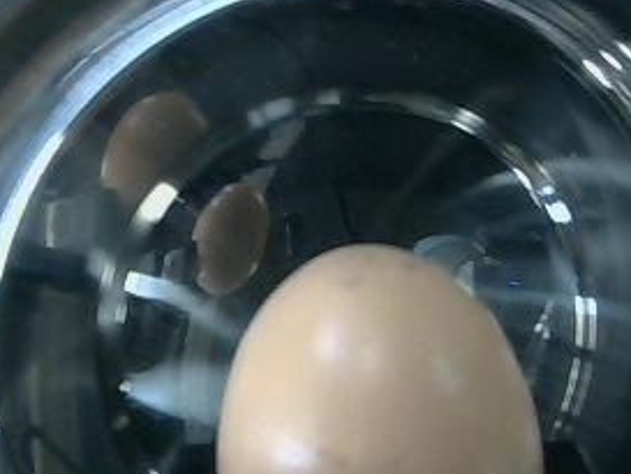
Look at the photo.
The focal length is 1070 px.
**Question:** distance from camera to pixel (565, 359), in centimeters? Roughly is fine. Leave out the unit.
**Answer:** 30

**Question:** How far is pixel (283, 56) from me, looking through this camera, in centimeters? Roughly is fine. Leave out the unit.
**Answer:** 28

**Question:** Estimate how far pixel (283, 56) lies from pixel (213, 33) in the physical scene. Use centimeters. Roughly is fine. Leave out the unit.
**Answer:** 2

